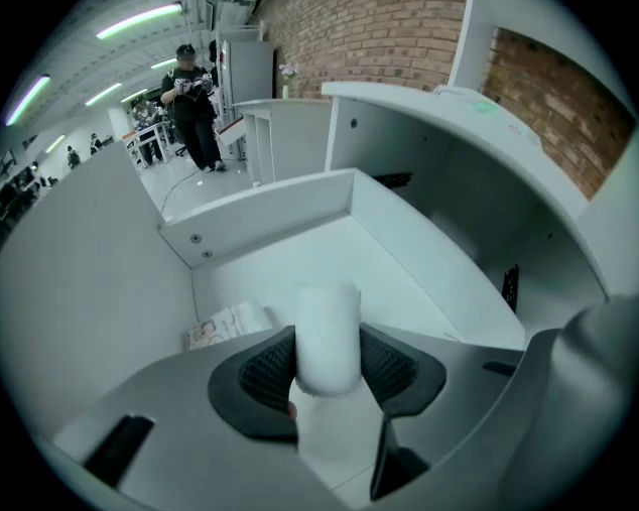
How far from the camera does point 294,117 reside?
21.45 inches

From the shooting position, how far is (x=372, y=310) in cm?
19.4

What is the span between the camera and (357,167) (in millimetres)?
283

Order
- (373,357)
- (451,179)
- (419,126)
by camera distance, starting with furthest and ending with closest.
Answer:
(451,179) > (419,126) > (373,357)

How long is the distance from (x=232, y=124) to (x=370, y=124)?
1.454 meters

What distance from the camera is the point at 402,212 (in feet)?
0.674

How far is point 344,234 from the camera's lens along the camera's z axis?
0.272 metres

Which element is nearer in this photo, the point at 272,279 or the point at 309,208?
the point at 272,279

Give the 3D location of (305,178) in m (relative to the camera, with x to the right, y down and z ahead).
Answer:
(-0.021, -0.118, 0.219)

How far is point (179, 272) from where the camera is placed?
0.161 meters

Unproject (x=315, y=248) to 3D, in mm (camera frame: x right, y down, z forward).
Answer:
(-6, -12, 247)

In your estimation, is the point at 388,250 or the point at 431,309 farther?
the point at 388,250

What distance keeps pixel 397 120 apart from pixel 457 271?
31.7 cm

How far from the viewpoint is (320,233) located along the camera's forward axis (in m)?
0.267

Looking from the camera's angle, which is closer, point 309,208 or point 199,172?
point 309,208

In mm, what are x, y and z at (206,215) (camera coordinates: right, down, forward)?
(-145, -51, 164)

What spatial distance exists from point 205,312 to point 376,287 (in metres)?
0.241

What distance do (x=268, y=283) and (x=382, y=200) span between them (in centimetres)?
21.7

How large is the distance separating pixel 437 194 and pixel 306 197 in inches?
24.77

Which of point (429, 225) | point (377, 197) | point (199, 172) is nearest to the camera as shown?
point (429, 225)

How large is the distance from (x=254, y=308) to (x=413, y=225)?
0.232 meters

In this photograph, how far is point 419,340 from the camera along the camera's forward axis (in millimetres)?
61

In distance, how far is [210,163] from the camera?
52.92 inches
